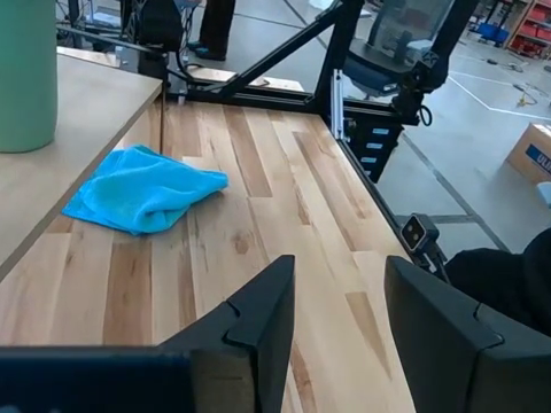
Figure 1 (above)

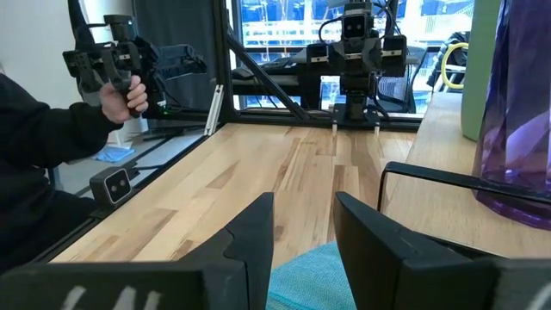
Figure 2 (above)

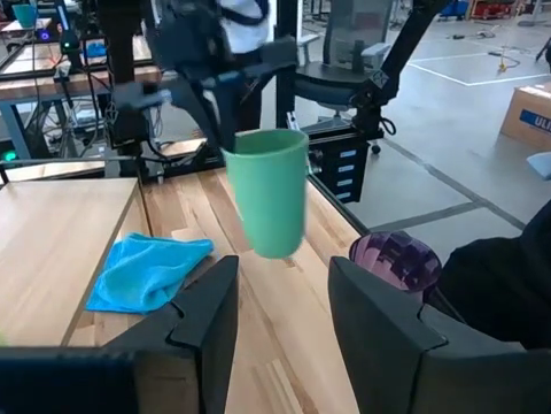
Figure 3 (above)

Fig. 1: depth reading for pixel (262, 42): 358.8cm.
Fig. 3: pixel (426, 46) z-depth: 541.9cm.
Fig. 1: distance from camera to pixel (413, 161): 269.3cm.
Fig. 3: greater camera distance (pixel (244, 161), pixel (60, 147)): Pixel (60, 147).
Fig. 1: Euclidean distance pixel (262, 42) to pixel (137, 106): 347.4cm.
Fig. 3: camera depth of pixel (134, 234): 60.1cm.
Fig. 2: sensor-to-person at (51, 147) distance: 55.2cm.
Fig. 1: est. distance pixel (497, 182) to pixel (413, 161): 72.2cm.
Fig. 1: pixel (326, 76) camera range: 82.1cm.
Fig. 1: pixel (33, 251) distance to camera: 43.1cm.
